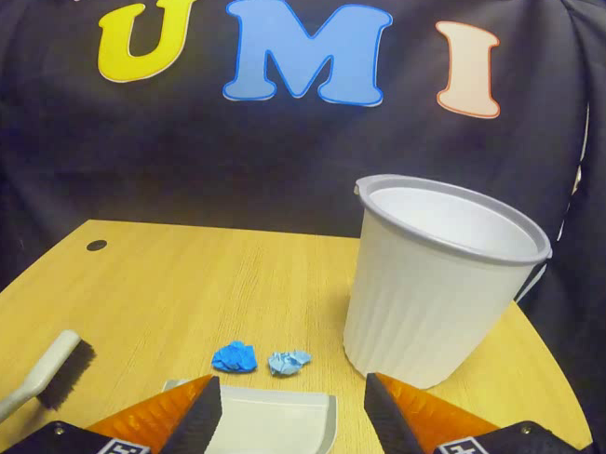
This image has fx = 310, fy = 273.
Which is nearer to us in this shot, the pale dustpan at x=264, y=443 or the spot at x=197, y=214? the pale dustpan at x=264, y=443
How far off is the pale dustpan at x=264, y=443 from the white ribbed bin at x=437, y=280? approx. 257 mm
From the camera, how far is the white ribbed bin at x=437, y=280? approx. 226 mm
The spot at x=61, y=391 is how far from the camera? approx. 242 mm
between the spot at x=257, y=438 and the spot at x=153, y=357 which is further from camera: the spot at x=153, y=357
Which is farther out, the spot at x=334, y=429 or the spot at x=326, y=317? the spot at x=326, y=317
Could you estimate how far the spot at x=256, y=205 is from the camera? approx. 688 mm
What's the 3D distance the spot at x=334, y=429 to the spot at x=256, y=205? approx. 553 mm
